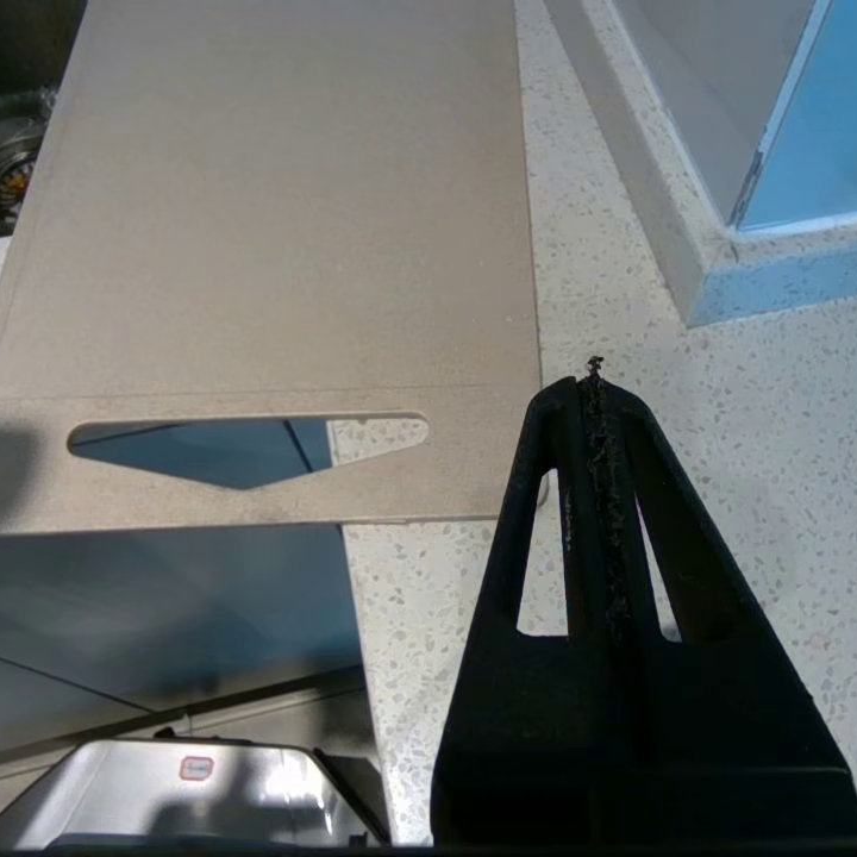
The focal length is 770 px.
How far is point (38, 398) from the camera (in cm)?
32.9
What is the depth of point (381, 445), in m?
0.330
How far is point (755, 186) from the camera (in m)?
0.306
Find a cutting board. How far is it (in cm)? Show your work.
Location: (260, 237)
Edges: (3, 270), (532, 251)
Size in pixels = √((532 - 3)² + (270 - 251)²) = 529 px
True size ≈ 25.1 cm
Depth = focal length × true size / size in pixels = 770 × 25.1 / 529 = 36.5 cm
